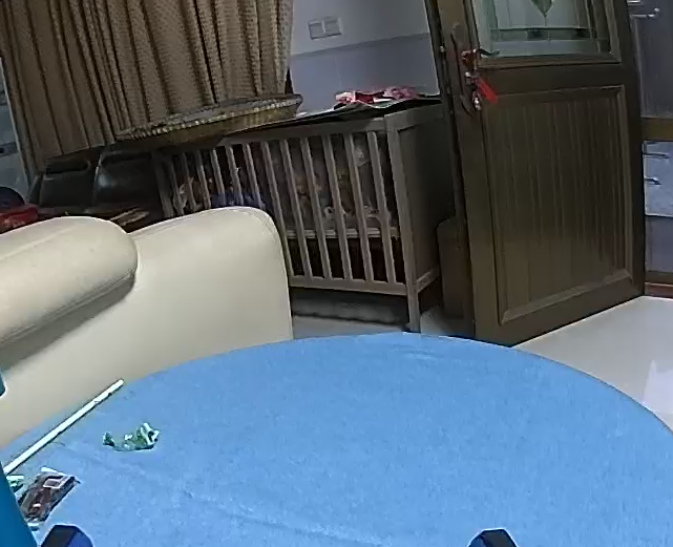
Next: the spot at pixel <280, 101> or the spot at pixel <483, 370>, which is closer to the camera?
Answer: the spot at pixel <483, 370>
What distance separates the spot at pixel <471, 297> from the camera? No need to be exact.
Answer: approximately 2.2 m
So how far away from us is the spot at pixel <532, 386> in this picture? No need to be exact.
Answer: approximately 0.8 m
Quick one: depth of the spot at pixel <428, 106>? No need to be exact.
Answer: approximately 2.4 m
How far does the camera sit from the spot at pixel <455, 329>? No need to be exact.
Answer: approximately 2.3 m
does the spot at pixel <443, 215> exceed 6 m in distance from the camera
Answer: no
